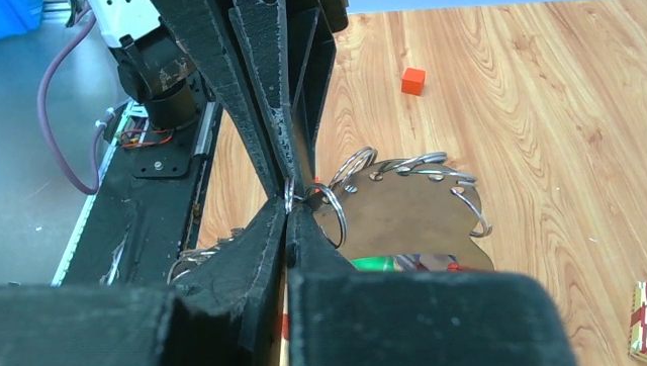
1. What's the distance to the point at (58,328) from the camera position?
Approximately 31 mm
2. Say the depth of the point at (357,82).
Approximately 605 mm
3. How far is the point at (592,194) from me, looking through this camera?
Approximately 480 mm
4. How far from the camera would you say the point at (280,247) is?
Approximately 104 mm
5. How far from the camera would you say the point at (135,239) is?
Approximately 475 mm
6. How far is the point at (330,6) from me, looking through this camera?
Approximately 174 mm
